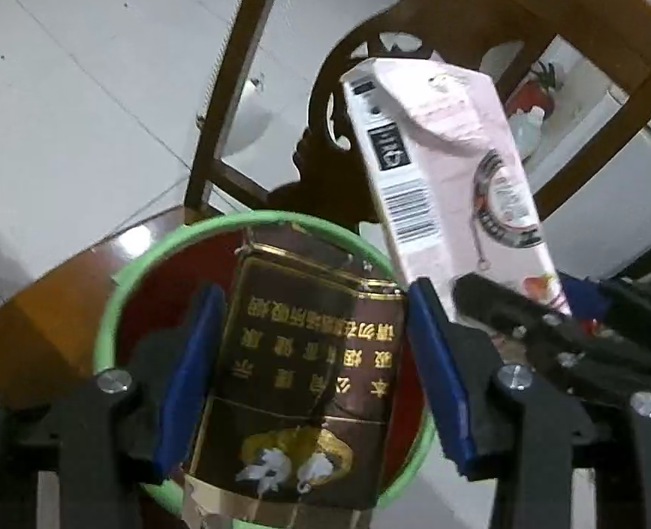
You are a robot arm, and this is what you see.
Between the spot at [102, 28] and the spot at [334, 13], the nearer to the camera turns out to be the spot at [102, 28].
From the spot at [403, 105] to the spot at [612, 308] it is 136 millimeters.
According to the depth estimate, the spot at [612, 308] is 187 millimeters from the camera.
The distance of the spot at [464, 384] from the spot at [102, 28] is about 1599 millimeters.
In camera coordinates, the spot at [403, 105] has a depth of 182 millimeters.
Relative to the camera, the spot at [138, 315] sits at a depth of 306 millimeters.
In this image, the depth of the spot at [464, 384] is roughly 82 millimeters.
